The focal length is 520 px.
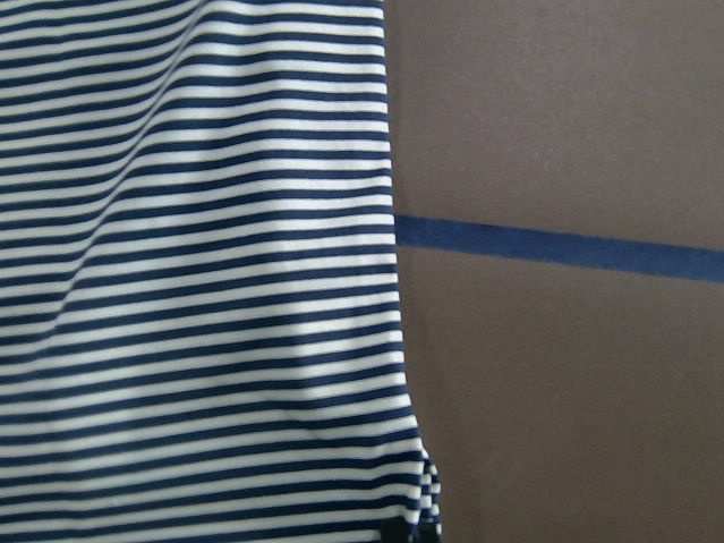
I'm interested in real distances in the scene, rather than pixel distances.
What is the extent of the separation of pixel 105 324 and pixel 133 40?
0.327ft

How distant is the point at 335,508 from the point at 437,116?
0.417 feet

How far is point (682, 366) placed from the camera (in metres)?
0.161

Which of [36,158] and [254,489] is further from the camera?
[36,158]

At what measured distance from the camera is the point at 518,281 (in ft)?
0.547

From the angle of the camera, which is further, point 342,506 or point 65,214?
point 65,214

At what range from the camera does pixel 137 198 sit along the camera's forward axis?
171 millimetres

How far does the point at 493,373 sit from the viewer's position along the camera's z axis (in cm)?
16.4

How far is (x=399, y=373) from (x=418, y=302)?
2.4 centimetres

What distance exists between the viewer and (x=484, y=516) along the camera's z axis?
0.525 feet

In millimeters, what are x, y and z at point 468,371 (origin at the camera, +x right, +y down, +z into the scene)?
(34, 31, 165)

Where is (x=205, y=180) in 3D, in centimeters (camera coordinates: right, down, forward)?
(-5.1, -2.9, 17.0)

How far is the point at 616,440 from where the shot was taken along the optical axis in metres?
0.160

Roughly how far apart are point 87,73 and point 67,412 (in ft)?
0.377

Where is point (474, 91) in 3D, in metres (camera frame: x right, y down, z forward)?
(0.037, -0.060, 0.174)

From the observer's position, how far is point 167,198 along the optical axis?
0.561ft

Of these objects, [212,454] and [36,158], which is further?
[36,158]

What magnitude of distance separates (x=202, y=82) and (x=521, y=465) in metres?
0.158

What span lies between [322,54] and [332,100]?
0.015 m

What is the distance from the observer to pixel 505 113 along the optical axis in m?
0.172

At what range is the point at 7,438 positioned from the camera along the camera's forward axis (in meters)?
0.158
